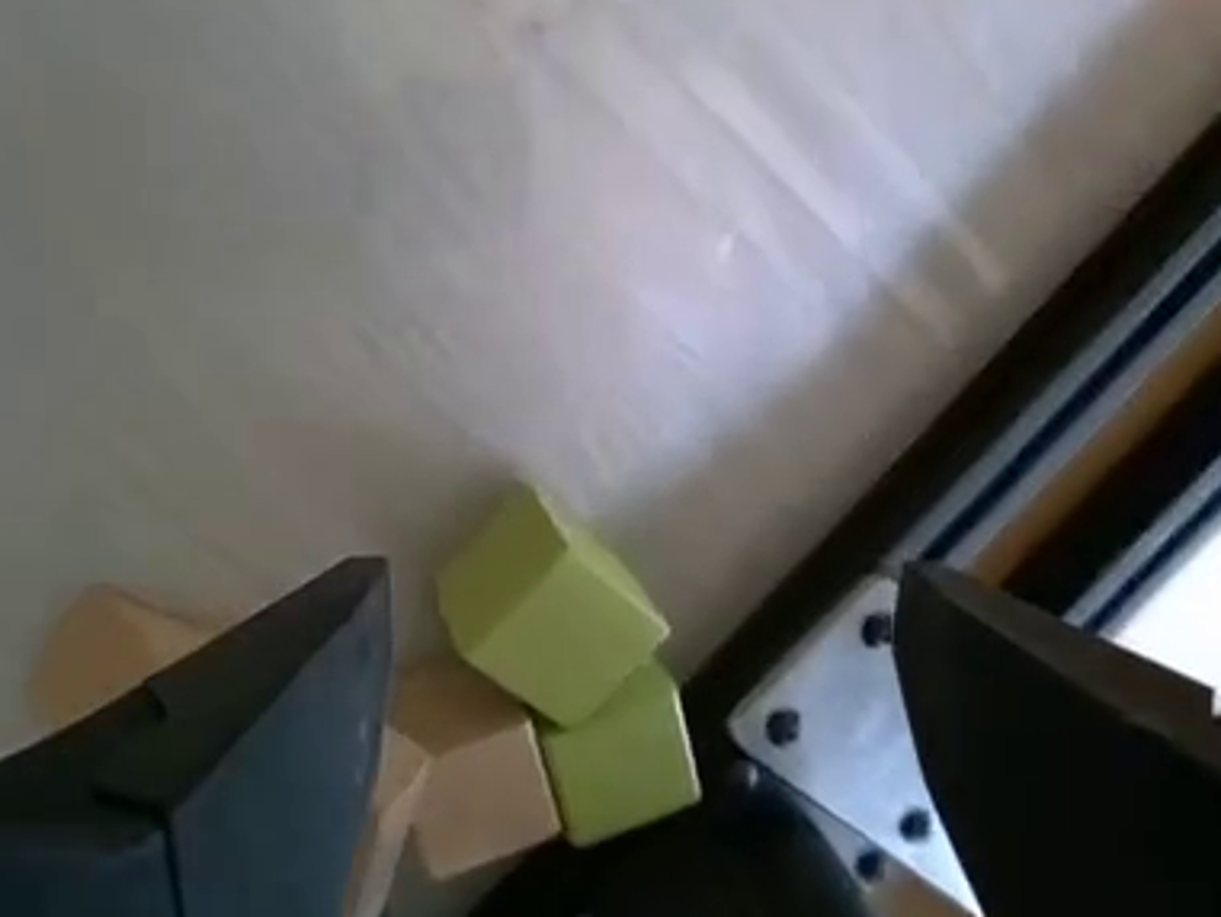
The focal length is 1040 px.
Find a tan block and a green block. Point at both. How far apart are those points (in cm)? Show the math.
Tan block: at (488, 812), depth ≈ 21.1 cm
Green block: at (552, 623), depth ≈ 19.7 cm
Gap across the image ≈ 4.3 cm
Depth gap = 21.1 - 19.7 = 1.4 cm
Distance = √(gap across the image² + depth gap²) = √(4.3² + 1.4²) = 4.5 cm
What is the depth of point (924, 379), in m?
0.233
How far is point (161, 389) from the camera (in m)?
0.192
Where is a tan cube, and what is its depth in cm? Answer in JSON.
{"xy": [120, 639], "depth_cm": 20.7}
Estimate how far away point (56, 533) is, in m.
0.198
